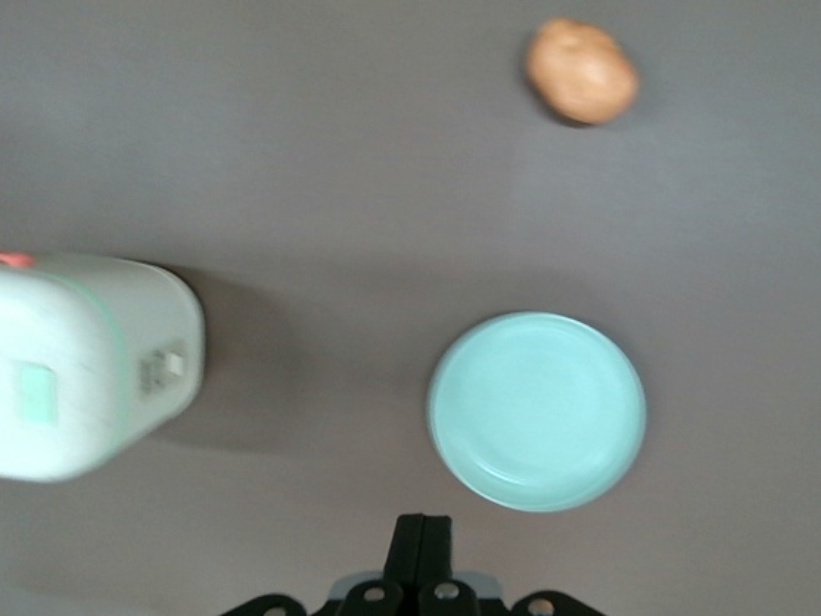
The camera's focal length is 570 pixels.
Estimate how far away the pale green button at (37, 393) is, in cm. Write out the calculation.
True size: about 2.6 cm
Endpoints: (19, 393), (56, 393)
Apparent size = 56 - 19 = 37 px
Distance = focal length * true size / apparent size = 570 * 2.6 / 37 = 40.1 cm
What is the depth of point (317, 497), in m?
0.61
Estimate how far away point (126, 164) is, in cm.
55.0
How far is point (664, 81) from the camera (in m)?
0.49
